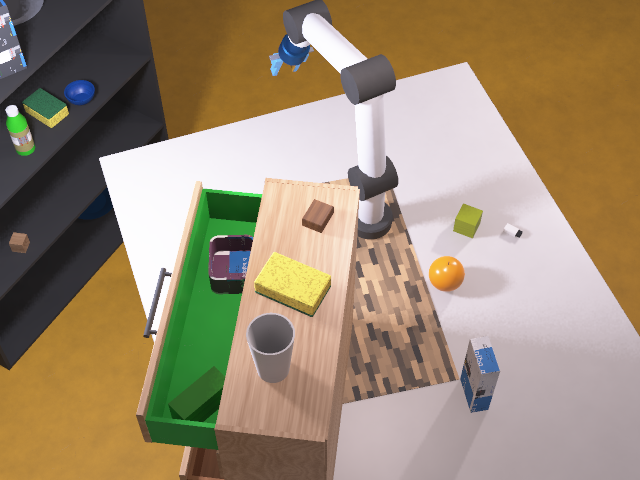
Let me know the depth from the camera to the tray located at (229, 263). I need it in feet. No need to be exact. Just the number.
6
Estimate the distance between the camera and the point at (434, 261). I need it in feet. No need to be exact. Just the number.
7
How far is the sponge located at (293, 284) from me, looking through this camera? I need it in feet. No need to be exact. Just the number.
6
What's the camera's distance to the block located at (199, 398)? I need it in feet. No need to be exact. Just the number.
5
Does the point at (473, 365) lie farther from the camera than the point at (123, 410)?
no
